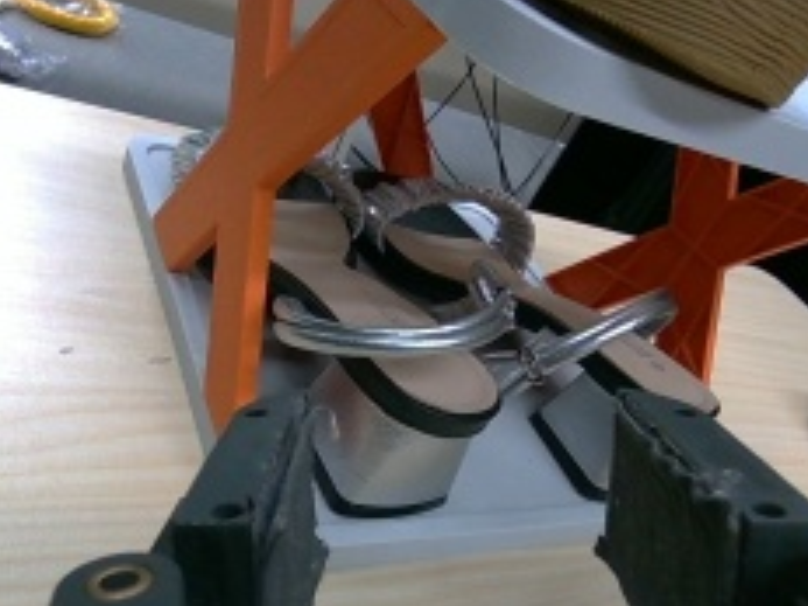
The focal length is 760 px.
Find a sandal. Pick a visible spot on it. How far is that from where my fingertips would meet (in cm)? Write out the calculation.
Where the fingertips would meet: at (465, 447), depth ≈ 11.4 cm
Sandal: at (404, 394), depth ≈ 23.3 cm
Forward = object depth − fingertip depth = 23.3 − 11.4 = 11.9 cm
Right of the fingertips ≈ -0.9 cm
Down from the fingertips ≈ -0.8 cm
Straight-line distance = √(forward² + right² + down²) = √(11.9² + (-0.9)² + (-0.8)²) = 12.0 cm
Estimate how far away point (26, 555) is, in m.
0.21
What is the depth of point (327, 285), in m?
0.28
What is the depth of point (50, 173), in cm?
34.6
